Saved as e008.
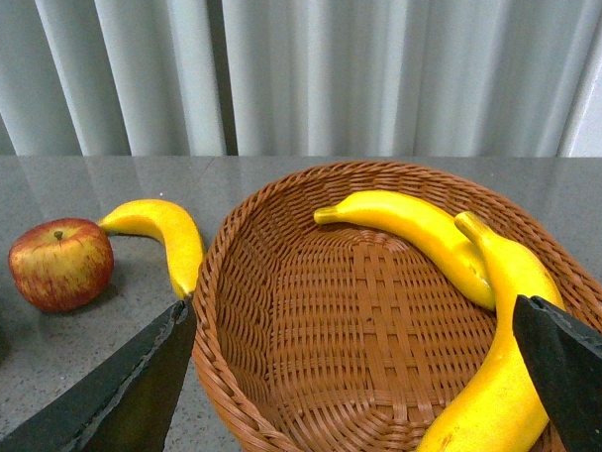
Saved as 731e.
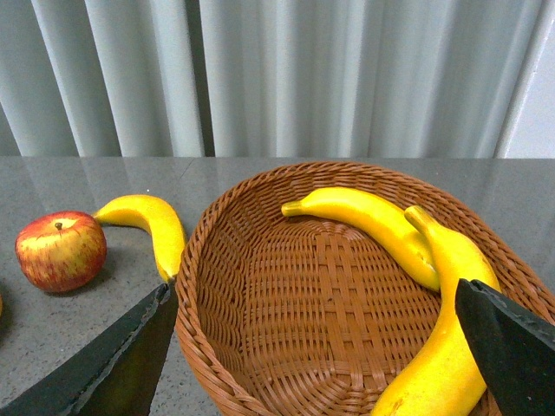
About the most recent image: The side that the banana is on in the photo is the left.
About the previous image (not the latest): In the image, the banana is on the right.
